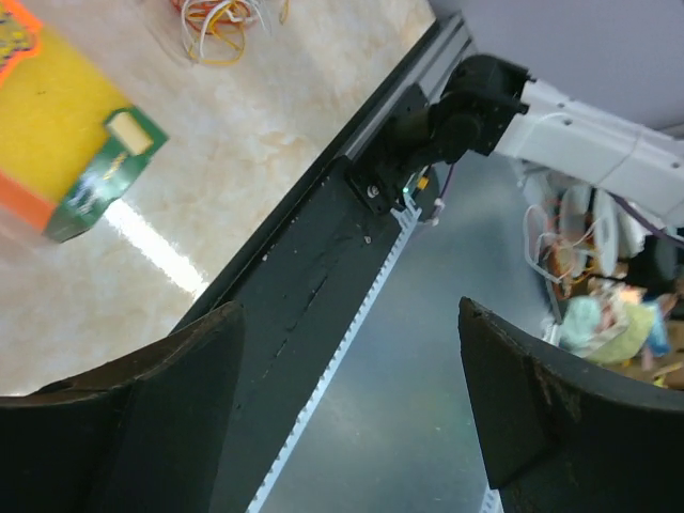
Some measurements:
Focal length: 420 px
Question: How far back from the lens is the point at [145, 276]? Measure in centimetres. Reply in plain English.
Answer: It's 28.4 centimetres away.

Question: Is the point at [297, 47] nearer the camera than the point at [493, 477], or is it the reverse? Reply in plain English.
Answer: The point at [493, 477] sits closer.

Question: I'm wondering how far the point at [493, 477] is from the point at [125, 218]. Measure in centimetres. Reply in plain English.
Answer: My estimate is 26.5 centimetres.

